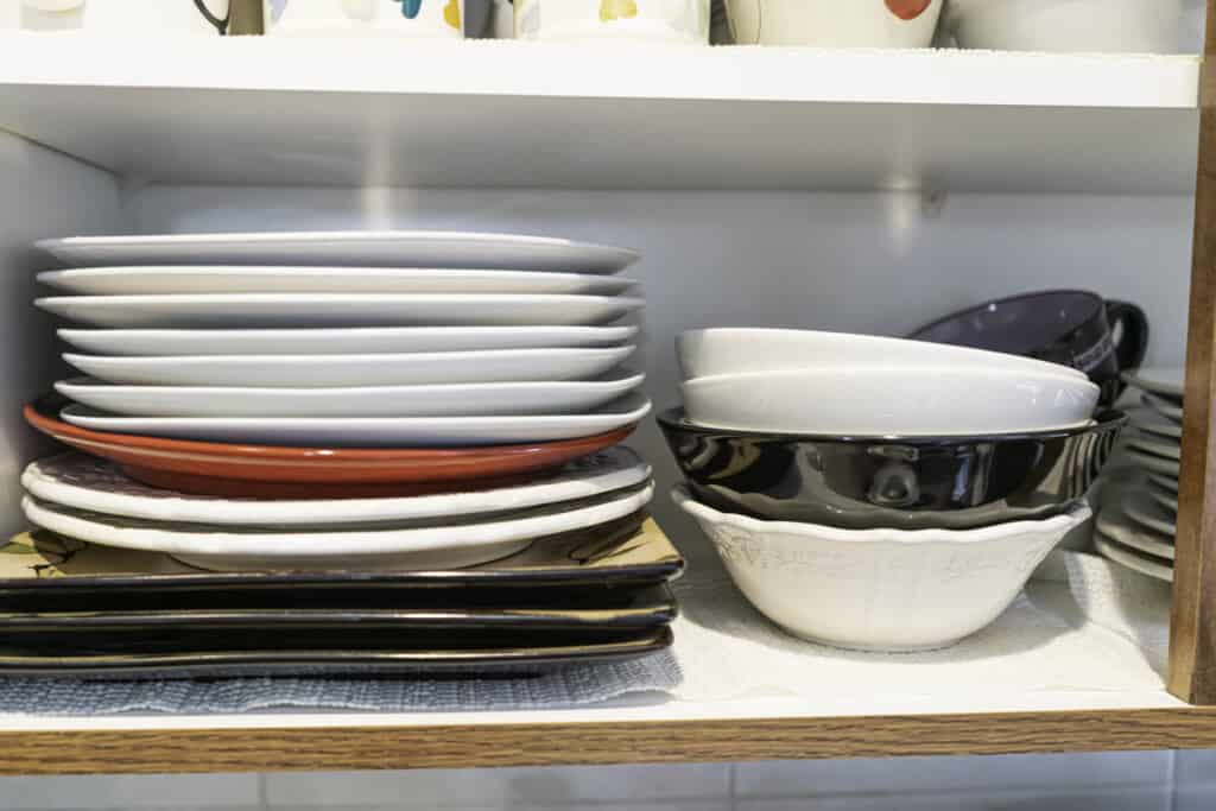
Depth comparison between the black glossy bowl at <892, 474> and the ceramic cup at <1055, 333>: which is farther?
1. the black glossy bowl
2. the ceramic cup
2.
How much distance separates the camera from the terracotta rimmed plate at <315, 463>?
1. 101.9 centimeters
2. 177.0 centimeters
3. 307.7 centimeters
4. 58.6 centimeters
4.
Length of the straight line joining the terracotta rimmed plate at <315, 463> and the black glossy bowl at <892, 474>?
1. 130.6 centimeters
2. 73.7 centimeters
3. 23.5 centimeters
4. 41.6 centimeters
3.
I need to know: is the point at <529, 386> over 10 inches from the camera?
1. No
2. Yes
2.
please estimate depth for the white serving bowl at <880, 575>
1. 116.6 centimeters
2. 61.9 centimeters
2.
